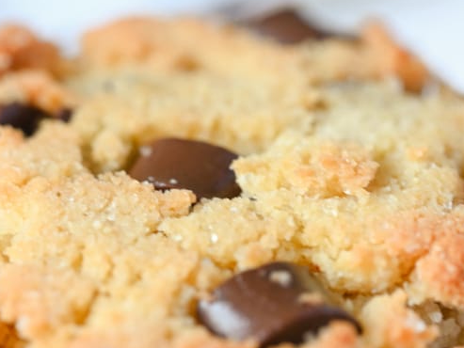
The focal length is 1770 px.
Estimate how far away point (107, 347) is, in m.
0.124
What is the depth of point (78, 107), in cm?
15.4
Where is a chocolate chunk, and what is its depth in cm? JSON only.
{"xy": [271, 306], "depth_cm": 12.6}
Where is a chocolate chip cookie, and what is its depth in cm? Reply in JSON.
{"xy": [185, 289], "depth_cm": 13.0}
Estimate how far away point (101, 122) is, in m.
0.151
